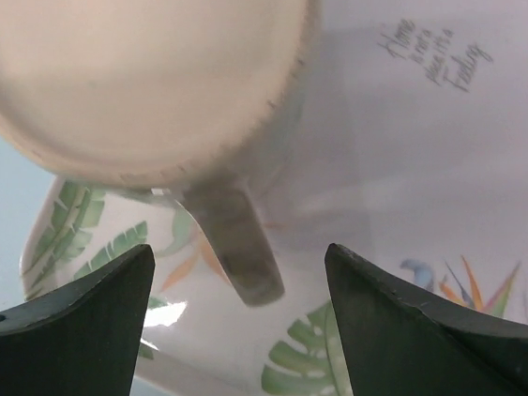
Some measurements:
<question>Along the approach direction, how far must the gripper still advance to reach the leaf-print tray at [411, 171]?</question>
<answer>The approach depth from the fingertips to the leaf-print tray at [411, 171] is about 2.7 inches.</answer>
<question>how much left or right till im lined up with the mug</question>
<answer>Centering the tool tip on the mug calls for a sideways translation of 0.6 inches to the left.</answer>
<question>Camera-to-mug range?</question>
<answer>The depth at the mug is 3.0 inches.</answer>
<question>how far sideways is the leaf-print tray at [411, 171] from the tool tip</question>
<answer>Measured left/right from the fingertips, the leaf-print tray at [411, 171] sits 3.9 inches to the right.</answer>
